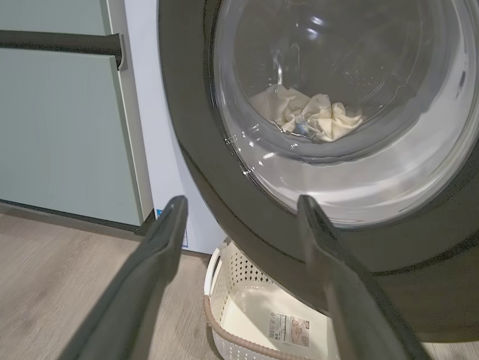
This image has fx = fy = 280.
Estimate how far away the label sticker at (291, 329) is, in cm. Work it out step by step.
Actual size ≈ 7.8 cm
Edges: (269, 325), (308, 333)
Size in the image = √((308 − 269)² + (333 − 325)²) = 40 px
Depth = focal length × actual size / size in the image = 280 × 7.8 / 40 = 54.6 cm
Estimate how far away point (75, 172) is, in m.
0.60
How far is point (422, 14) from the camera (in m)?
0.35
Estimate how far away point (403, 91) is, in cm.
40.7
